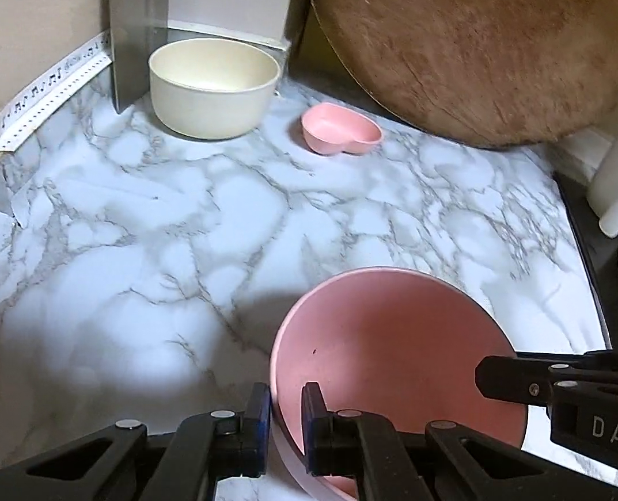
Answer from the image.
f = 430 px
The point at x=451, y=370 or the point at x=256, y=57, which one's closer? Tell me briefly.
The point at x=451, y=370.
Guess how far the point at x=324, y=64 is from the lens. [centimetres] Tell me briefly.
Roughly 48.7 centimeters.
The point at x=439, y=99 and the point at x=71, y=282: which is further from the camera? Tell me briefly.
Farther: the point at x=439, y=99
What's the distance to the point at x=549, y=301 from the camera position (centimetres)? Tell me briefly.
Around 33.1 centimeters.
